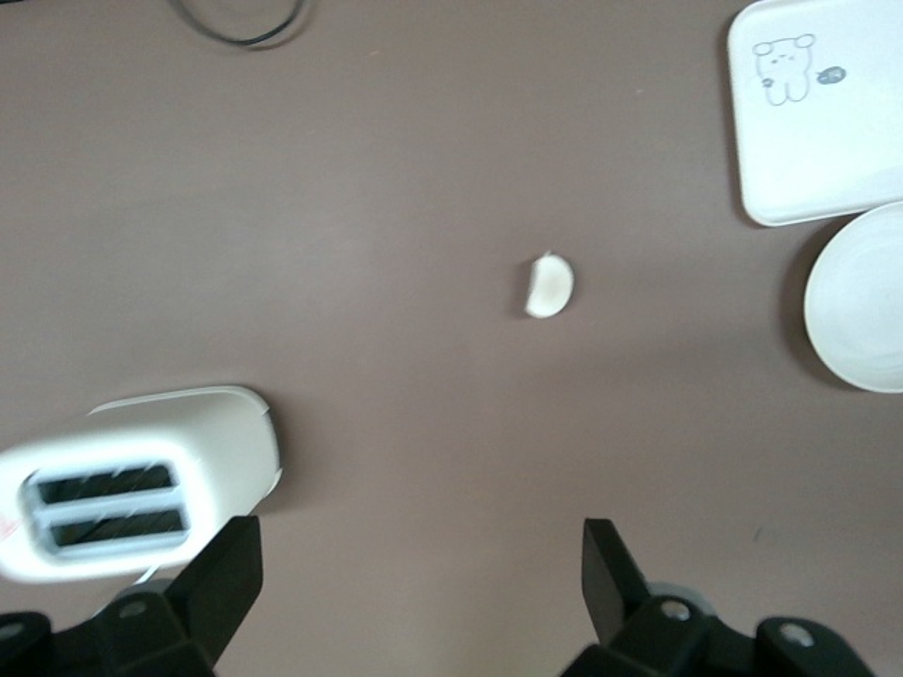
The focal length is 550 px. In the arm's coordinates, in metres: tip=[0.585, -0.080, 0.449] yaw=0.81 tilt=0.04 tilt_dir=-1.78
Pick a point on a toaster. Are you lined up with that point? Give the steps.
Toaster: at (143, 480)
Going straight down, the gripper lands at: (461, 356)
Offset right in the picture ≈ -0.288 m
Offset up in the picture ≈ -0.092 m
Picture right, in the arm's axes = (cos(yaw), sin(yaw)) = (cos(0.81), sin(0.81)) = (0.689, 0.724)
Picture up, in the arm's axes = (-sin(yaw), cos(yaw)) = (-0.724, 0.689)
Move = offset right × picture right + offset up × picture up = -0.288 × (0.689, 0.724) + (-0.092) × (-0.724, 0.689) = (-0.132, -0.272) m
Goal = tip + move = (0.585, -0.080) + (-0.132, -0.272) = (0.453, -0.352) m
Length of the move = √((-0.132)² + (-0.272)²) = 0.302 m
Lined up (within 0.02 m)? 0.302 ≥ 0.02, so no
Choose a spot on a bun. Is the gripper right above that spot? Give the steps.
Bun: at (549, 285)
Going straight down, the gripper lands at: (461, 356)
Offset right in the picture ≈ 0.093 m
Offset up in the picture ≈ 0.076 m
Picture right, in the arm's axes = (cos(yaw), sin(yaw)) = (cos(0.81), sin(0.81)) = (0.689, 0.724)
Picture up, in the arm's axes = (-sin(yaw), cos(yaw)) = (-0.724, 0.689)
Move = offset right × picture right + offset up × picture up = 0.093 × (0.689, 0.724) + 0.076 × (-0.724, 0.689) = (0.009, 0.120) m
Goal = tip + move = (0.585, -0.080) + (0.009, 0.120) = (0.594, 0.040) m
Length of the move = √(0.009² + 0.120²) = 0.120 m
Lined up (within 0.02 m)? 0.120 ≥ 0.02, so no
